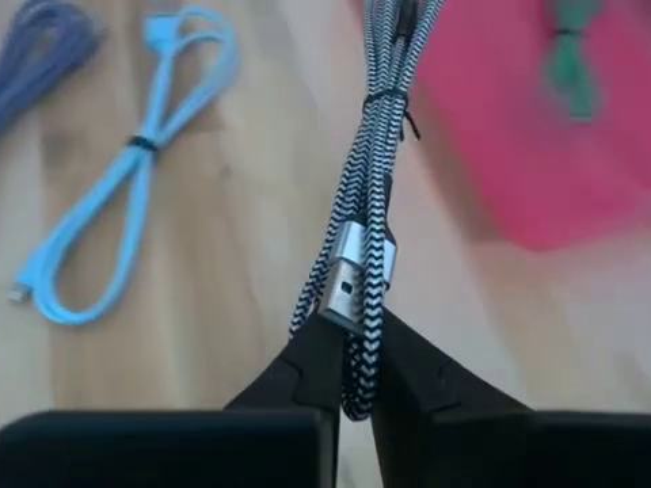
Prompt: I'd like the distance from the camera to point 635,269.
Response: 21.8 centimeters.

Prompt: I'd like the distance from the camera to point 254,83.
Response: 22.9 centimeters.

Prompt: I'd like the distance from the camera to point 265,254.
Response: 18.9 centimeters.

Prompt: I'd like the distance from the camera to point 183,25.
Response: 23.9 centimeters.

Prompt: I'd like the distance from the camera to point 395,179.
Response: 21.7 centimeters.

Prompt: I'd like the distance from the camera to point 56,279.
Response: 16.9 centimeters.

